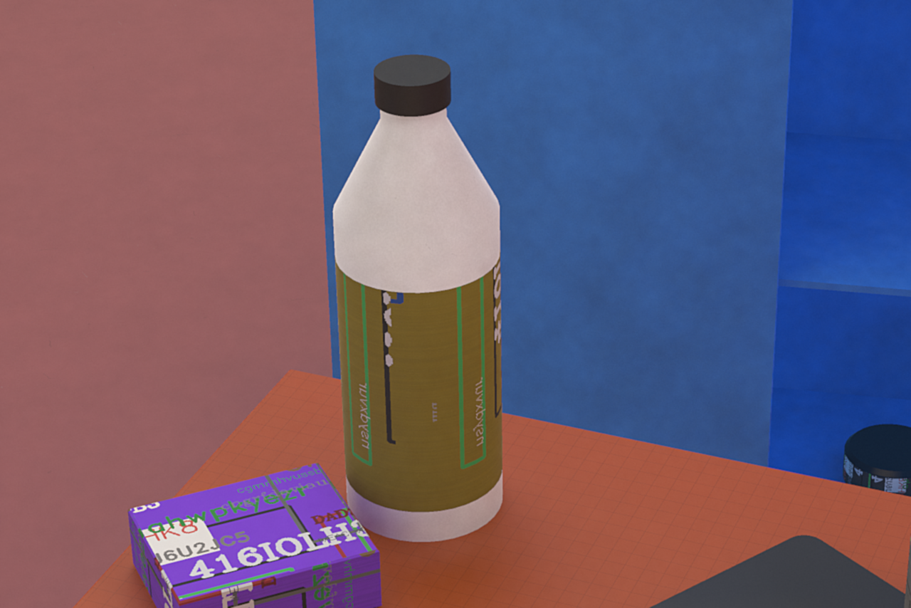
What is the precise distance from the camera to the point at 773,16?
70.53 inches

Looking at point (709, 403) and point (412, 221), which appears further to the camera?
point (709, 403)

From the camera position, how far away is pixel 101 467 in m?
2.195

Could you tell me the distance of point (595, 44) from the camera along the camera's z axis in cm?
183.2

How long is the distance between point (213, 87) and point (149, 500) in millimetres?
889

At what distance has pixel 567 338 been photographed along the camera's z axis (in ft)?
6.447

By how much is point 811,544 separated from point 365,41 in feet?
3.157

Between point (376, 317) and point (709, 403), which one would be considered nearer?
point (376, 317)

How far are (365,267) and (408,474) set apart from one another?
0.095m

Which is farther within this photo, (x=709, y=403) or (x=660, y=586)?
(x=709, y=403)

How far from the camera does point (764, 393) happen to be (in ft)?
6.405

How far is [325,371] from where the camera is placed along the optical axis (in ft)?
7.656

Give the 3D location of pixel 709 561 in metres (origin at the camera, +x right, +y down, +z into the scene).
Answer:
(0.105, 0.106, 0.989)

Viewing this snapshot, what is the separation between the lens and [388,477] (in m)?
0.992

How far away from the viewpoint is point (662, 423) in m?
1.986

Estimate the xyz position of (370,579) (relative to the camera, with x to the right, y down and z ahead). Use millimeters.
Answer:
(-34, 110, 957)

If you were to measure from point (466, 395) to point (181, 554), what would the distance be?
13.1cm
